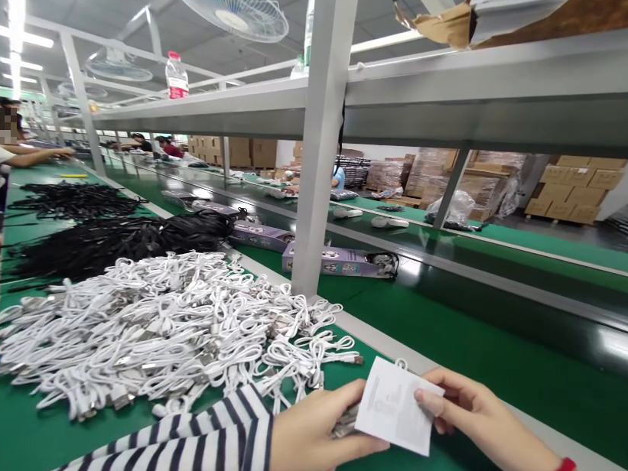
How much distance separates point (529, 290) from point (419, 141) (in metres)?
0.878

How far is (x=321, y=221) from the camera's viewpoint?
0.407 meters

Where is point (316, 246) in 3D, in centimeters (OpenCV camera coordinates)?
(0.6, 2.6, 42.8)

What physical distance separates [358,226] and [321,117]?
0.748 meters

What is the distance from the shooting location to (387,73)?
27.0 centimetres

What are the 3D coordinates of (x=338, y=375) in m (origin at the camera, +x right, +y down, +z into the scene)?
(0.035, 0.250, 0.342)

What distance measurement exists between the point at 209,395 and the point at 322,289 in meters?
0.316

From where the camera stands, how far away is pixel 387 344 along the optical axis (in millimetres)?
382

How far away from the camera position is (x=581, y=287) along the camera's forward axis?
613 millimetres

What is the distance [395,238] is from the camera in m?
1.077

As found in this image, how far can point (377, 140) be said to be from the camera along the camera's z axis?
1.056 meters

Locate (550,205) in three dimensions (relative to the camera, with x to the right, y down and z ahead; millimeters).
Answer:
(4663, -759, 4107)

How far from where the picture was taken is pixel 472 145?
813 millimetres

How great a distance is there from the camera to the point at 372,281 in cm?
59.5

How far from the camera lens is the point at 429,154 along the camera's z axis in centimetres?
469.3
